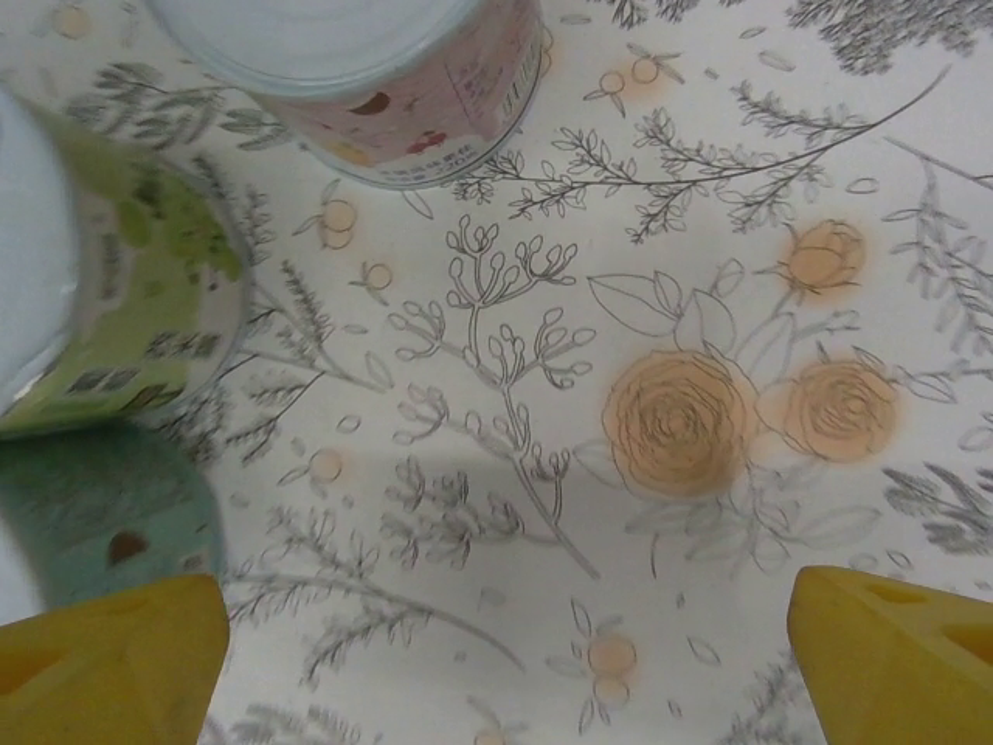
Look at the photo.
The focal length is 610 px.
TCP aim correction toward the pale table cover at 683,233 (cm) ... right 4.7 and up 3.8
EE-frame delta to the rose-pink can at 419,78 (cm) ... left 1.5, up 7.4 and forward 5.2
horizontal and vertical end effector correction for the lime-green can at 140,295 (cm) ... left 7.6 and up 3.3
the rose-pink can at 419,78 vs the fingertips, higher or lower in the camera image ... higher
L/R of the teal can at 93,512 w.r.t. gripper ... left
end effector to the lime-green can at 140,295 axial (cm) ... 5.2
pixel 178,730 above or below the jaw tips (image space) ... below
